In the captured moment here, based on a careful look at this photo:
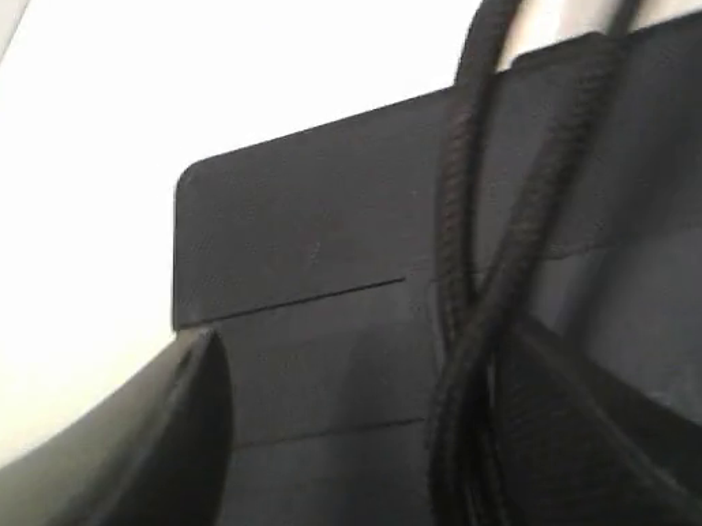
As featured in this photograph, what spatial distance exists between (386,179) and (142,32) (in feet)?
0.784

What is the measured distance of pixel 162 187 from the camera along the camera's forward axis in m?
0.325

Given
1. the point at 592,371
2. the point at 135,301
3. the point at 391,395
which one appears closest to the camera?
the point at 592,371

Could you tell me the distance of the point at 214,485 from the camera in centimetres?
11.5

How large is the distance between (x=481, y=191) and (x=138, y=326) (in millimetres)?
183

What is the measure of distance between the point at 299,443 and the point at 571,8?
188mm

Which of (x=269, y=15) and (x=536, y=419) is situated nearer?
(x=536, y=419)

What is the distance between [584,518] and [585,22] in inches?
8.32

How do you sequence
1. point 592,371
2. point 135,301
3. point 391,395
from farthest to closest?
1. point 135,301
2. point 391,395
3. point 592,371

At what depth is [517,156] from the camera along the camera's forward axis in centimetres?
18.2

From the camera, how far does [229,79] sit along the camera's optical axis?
331 mm

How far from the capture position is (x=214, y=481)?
11.5 cm

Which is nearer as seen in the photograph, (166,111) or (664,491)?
(664,491)

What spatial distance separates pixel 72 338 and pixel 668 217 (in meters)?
0.258

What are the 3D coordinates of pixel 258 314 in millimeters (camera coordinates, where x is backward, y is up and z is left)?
(-199, -15, 27)

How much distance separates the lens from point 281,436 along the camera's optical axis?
184 mm

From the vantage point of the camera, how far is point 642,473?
6.8 cm

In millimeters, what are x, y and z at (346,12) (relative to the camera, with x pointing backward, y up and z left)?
(-314, 119, 2)

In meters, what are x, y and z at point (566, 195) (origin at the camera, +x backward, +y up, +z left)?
(-0.174, 0.018, -0.056)

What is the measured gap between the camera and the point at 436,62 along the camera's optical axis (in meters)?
0.284

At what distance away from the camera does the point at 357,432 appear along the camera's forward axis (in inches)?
6.92

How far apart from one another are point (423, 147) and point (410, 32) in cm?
12.2

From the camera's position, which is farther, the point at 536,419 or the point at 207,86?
the point at 207,86
